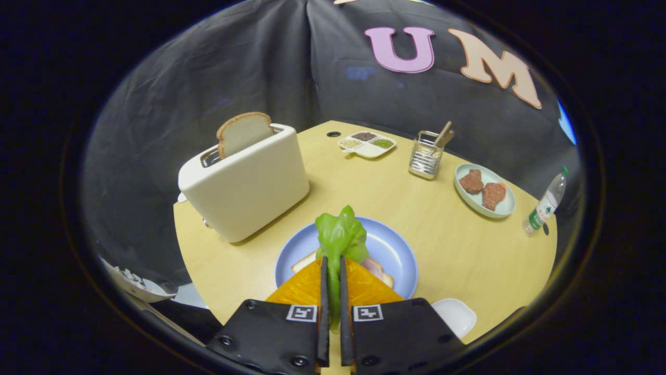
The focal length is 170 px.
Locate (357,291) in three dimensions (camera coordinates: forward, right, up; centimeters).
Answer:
(8.8, 1.2, -6.8)

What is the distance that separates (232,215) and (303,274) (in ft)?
0.63

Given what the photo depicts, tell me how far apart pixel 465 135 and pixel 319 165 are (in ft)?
1.79

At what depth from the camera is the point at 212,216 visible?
8.27 inches

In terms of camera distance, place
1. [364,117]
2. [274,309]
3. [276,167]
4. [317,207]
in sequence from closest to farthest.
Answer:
[274,309] → [276,167] → [317,207] → [364,117]

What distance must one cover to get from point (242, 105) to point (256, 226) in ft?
2.04

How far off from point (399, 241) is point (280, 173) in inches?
9.07

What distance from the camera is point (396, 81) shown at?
495mm

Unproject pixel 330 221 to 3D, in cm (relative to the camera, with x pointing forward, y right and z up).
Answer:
(16.1, -0.7, -3.0)

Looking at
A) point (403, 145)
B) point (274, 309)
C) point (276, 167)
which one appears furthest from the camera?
point (403, 145)

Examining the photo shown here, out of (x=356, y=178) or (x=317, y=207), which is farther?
(x=356, y=178)

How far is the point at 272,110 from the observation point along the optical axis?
0.67 m

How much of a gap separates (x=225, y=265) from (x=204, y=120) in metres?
0.64

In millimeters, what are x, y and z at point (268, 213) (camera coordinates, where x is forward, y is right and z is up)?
(296, -127, -40)

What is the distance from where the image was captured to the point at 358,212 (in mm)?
334

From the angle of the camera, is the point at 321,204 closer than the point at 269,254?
No

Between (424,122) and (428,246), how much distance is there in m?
0.55

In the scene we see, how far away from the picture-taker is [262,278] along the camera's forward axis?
234 millimetres

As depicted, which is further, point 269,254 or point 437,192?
point 437,192

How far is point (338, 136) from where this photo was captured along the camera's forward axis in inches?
23.68

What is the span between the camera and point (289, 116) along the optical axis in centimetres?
74.0

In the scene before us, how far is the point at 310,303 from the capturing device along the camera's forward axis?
7.5cm

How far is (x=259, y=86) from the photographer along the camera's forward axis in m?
0.54
